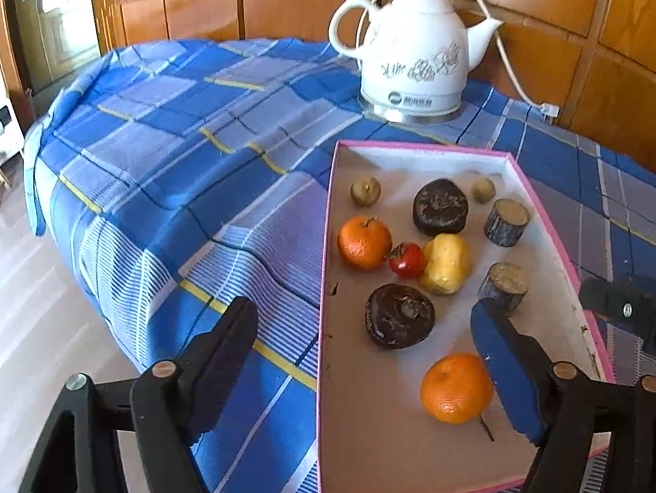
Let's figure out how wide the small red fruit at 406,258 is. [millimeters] 27 millimeters.
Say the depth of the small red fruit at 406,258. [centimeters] 23.3 centimeters.
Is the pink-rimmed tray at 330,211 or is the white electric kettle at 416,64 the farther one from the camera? The white electric kettle.
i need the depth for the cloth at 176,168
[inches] 12.5 inches.
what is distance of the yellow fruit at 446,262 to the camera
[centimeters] 22.5 centimeters.
